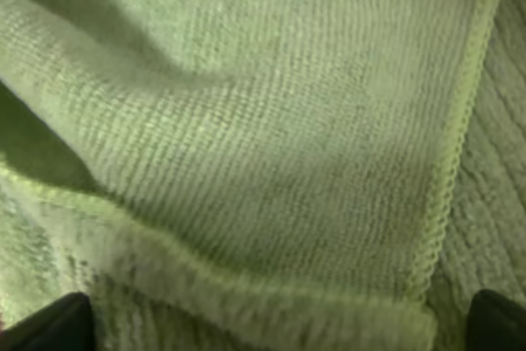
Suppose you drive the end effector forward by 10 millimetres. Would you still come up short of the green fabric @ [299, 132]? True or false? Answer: true
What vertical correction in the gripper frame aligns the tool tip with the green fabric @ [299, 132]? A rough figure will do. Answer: 34 millimetres up
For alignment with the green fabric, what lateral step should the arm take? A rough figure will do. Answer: 6 millimetres to the right
